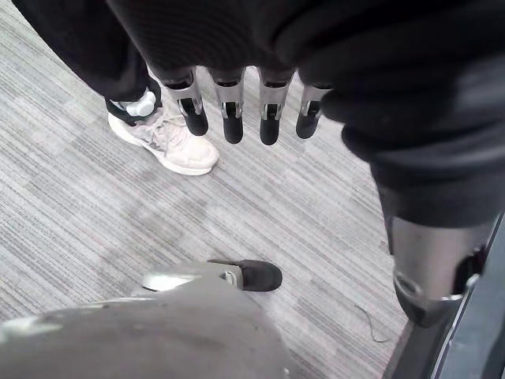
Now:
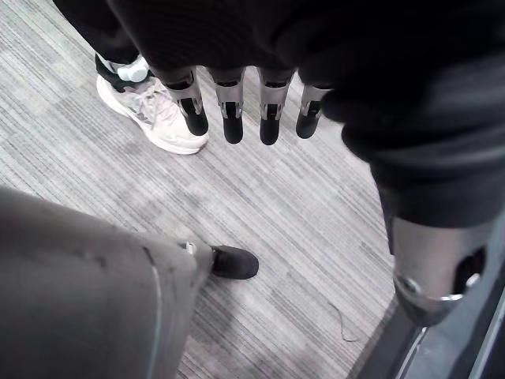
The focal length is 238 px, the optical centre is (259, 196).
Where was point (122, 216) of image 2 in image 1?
[147, 242]
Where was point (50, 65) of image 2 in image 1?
[61, 105]
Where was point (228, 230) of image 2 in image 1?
[248, 244]
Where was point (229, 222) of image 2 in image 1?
[248, 236]
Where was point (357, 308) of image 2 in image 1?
[384, 308]
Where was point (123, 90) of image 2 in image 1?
[134, 124]
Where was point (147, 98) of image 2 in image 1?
[157, 128]
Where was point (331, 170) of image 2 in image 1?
[342, 173]
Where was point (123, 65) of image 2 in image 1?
[131, 102]
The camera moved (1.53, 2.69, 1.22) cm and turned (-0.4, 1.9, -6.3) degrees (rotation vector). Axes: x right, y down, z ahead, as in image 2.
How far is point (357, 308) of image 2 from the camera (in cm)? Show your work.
Same point in image 1: (384, 308)
Lens distortion: small
With the camera's turn undone = (384, 308) rotated by (0.4, -1.9, 6.3) degrees = (361, 317)
Disparity in y = 317 - 308 = 9 px, too small to triangulate
Depth ~ 57.7 cm
